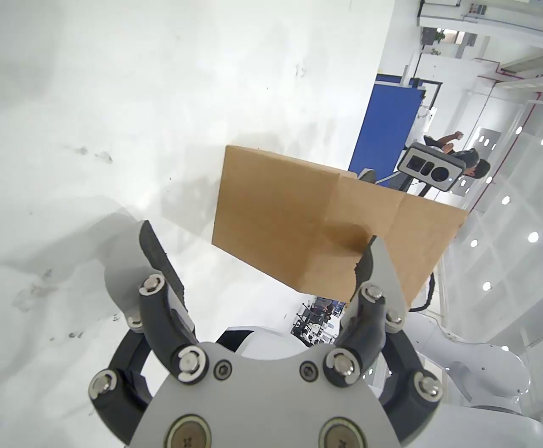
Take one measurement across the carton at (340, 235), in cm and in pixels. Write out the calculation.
Real span ≈ 15.7 cm
Endpoints: (217, 205), (438, 260)
Span in pixels = √((438 - 217)² + (260 - 205)²) = 228 px
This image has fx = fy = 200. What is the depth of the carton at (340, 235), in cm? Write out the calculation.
Distance = focal length × real span / span in pixels = 200 × 15.7 / 228 = 13.8 cm
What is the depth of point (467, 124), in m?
4.88
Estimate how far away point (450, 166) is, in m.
0.22
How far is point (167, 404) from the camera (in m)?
0.05
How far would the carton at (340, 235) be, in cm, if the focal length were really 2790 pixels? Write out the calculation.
Distance = focal length × real span / span in pixels = 2790 × 15.7 / 228 = 192.1 cm
